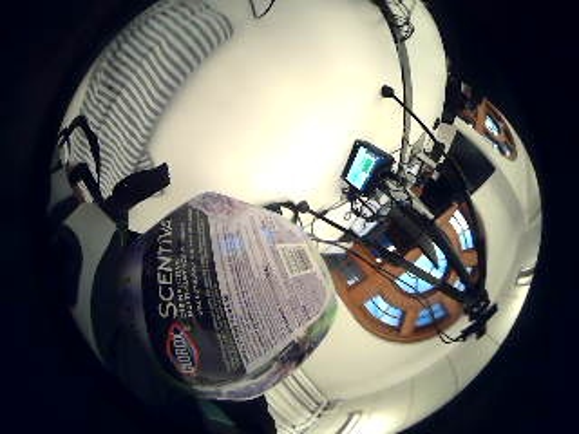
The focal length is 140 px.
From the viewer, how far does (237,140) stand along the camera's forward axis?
7.79 inches

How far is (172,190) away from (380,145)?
556mm

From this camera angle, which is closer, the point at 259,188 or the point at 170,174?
the point at 170,174

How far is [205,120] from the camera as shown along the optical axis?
0.15 metres

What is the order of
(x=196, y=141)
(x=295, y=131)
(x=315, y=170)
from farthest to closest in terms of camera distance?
(x=315, y=170) > (x=295, y=131) > (x=196, y=141)

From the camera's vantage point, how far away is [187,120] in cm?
13.8

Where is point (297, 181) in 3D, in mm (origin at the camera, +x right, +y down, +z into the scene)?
(9, -65, 321)

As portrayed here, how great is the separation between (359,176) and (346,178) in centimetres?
4.2

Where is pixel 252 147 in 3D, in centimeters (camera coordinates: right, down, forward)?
(-7.1, -10.7, 21.8)

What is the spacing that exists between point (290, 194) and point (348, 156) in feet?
0.62

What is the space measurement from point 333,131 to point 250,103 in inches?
7.15

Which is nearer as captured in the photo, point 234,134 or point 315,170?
point 234,134

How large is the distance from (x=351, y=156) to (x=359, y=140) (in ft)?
0.16

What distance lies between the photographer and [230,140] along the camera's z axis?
0.631 feet

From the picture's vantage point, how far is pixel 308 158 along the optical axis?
28.7 cm

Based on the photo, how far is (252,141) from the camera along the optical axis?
0.693 feet

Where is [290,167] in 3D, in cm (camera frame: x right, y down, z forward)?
(-0.7, -8.9, 28.3)

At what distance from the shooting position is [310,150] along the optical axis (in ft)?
0.91

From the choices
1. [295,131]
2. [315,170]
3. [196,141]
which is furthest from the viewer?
[315,170]

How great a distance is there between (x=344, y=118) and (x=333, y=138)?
0.170 feet

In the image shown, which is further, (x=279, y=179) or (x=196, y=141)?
(x=279, y=179)

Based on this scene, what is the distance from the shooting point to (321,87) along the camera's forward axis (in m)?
0.19

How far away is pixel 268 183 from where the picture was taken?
11.25 inches
